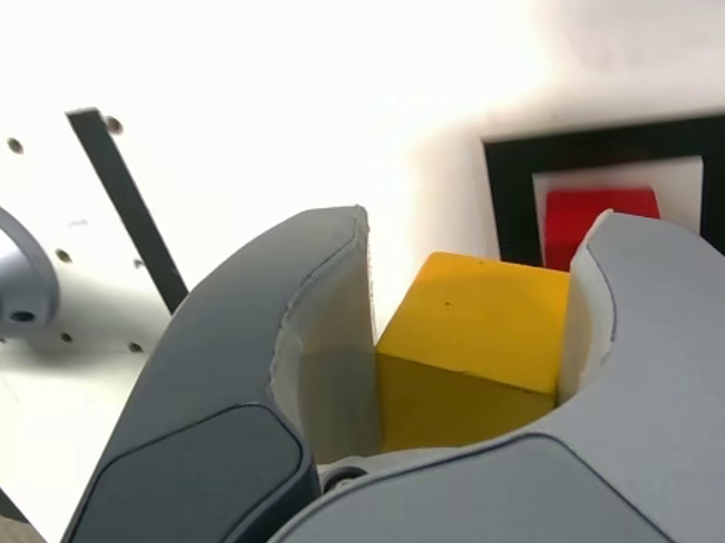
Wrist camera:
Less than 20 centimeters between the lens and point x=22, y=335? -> No
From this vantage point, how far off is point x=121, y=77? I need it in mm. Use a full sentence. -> From where the picture was taken, point x=121, y=77 is about 265 millimeters away.
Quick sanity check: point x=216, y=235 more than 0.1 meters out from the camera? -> Yes
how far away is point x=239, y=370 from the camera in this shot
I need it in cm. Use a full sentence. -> Along the camera's viewing axis, point x=239, y=370 is 8 centimeters out.
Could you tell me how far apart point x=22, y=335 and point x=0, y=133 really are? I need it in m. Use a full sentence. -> As the crow flies, point x=22, y=335 to point x=0, y=133 is 0.14 meters.
